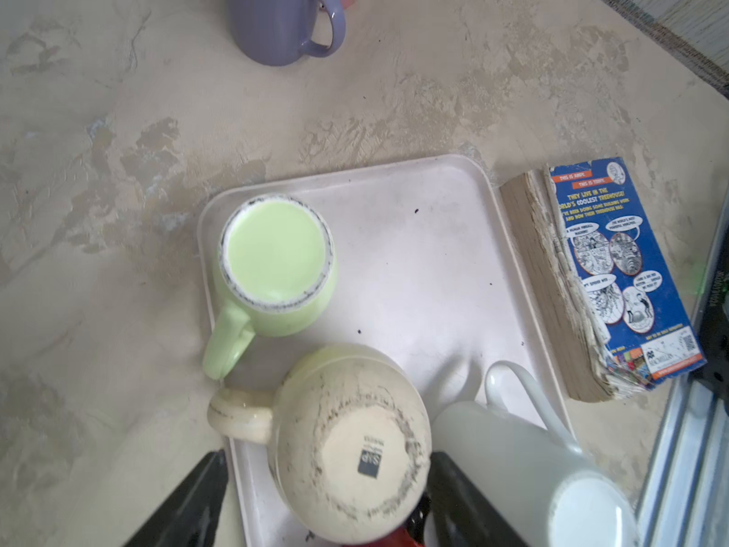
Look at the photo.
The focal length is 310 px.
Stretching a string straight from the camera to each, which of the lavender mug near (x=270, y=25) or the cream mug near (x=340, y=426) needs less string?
the cream mug
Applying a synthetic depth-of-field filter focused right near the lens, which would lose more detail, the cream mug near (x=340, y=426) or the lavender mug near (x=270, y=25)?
the lavender mug
